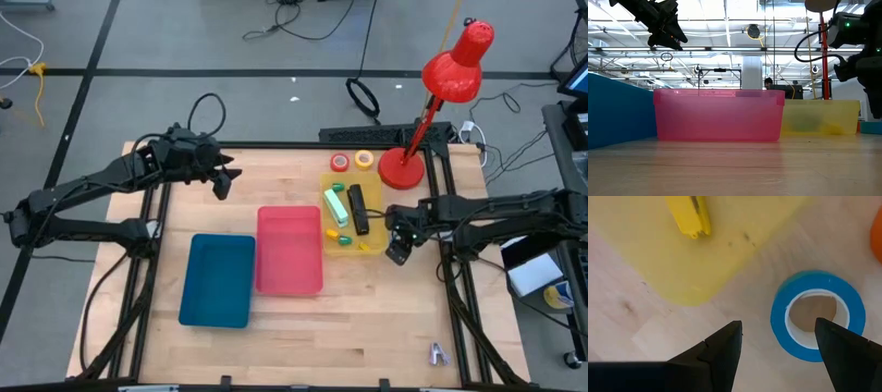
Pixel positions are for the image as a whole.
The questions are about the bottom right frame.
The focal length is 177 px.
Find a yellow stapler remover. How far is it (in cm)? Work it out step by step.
Location: (690, 215)
Endpoints: (675, 219), (707, 210)
Apparent span = sqrt((707 - 675)**2 + (219 - 210)**2) = 33 px
True span ~ 2.3 cm
Depth = focal length * true span / apparent span = 177 * 2.3 / 33 = 12.3 cm
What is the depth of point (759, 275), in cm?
13.9
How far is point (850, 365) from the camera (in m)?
0.07
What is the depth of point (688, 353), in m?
0.06
